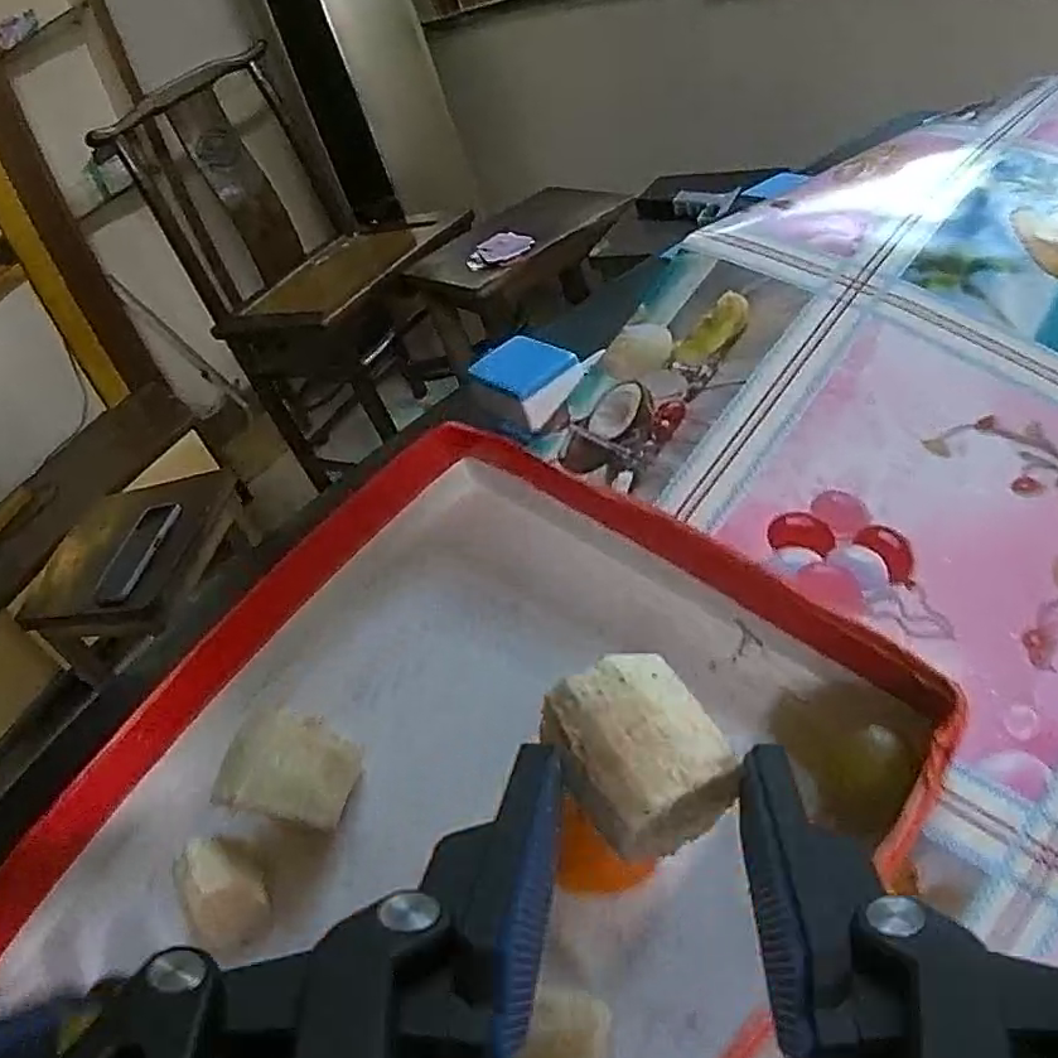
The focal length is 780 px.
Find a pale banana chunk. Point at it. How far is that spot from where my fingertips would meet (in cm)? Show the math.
Where the fingertips would meet: pixel (651, 790), depth ≈ 12.9 cm
Pale banana chunk: pixel (651, 772), depth ≈ 11.4 cm
Forward = object depth − fingertip depth = 11.4 − 12.9 = -1.5 cm
Right of the fingertips ≈ 0.0 cm
Down from the fingertips ≈ -0.7 cm
Straight-line distance = √(forward² + right² + down²) = √((-1.5)² + 0.0² + (-0.7)²) = 1.7 cm
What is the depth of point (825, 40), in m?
1.05
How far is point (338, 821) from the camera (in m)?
0.21
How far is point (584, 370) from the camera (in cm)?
29.7
